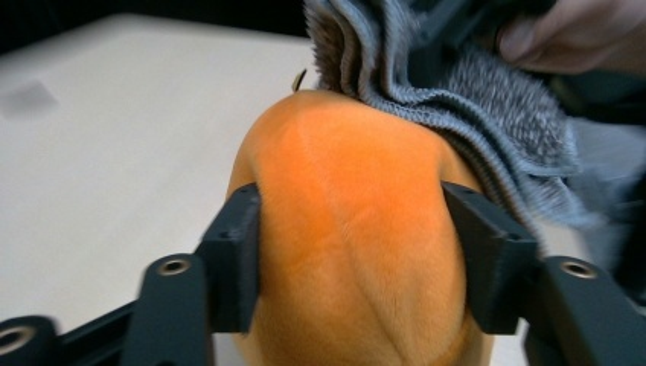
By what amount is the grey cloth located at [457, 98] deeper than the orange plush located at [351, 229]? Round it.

~5cm

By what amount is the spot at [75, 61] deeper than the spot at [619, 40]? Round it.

~20cm

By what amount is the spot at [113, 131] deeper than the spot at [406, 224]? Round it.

~21cm

